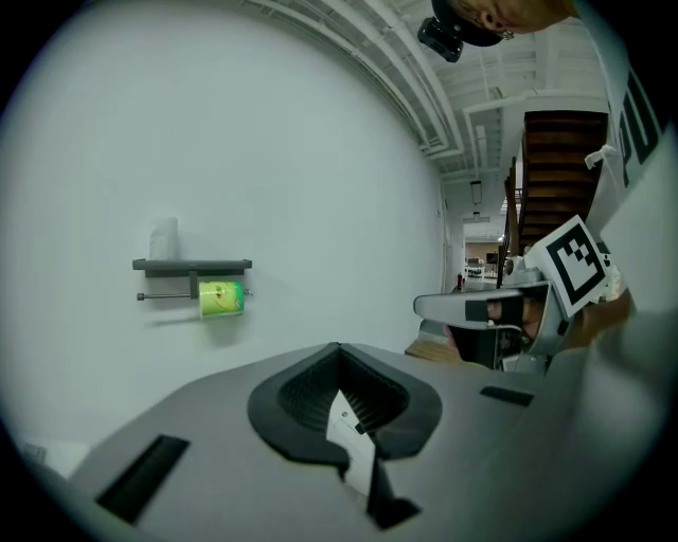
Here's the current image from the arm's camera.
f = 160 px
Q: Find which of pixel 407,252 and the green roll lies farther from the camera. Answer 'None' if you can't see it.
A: Pixel 407,252
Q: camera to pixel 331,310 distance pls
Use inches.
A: 28.3 inches
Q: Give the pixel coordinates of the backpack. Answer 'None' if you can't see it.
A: None
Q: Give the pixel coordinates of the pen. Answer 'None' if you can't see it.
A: None
